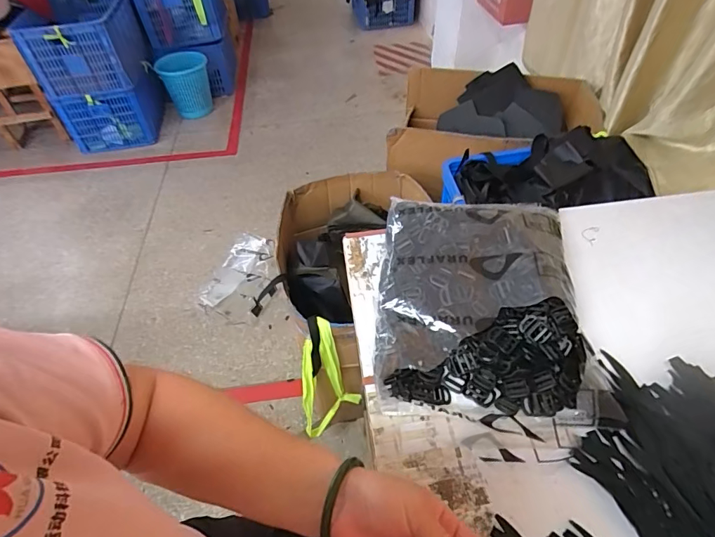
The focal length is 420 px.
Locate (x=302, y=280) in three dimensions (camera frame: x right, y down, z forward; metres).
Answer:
(-0.144, 0.032, 1.108)

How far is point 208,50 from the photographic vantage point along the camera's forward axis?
2176 mm

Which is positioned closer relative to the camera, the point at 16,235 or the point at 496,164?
the point at 496,164

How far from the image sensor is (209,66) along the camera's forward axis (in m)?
2.217

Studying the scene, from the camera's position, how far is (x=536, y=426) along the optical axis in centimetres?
48.4

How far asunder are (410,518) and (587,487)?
24.0 cm

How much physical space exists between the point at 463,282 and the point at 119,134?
2.095 metres

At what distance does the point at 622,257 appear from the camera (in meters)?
0.646

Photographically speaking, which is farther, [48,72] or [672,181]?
[48,72]

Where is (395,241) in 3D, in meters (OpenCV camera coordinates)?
(0.057, -0.040, 0.631)

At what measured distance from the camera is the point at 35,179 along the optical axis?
194.6 cm

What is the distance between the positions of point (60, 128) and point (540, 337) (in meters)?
2.410

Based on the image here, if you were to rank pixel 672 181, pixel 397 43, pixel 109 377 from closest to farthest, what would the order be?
pixel 109 377, pixel 672 181, pixel 397 43

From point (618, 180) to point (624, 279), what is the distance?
457 millimetres

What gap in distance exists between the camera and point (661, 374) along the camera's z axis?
1.683 ft

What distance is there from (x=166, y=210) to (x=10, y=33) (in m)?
0.880

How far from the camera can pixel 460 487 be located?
1.465 feet

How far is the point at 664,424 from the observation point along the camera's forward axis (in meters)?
0.443

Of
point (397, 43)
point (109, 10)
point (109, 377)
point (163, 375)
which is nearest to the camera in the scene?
point (109, 377)

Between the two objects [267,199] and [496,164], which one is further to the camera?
[267,199]

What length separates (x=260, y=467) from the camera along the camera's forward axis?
34.3 cm

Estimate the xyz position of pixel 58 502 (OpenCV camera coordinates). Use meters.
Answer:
(-0.148, 0.116, 0.210)

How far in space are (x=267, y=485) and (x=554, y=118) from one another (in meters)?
1.413
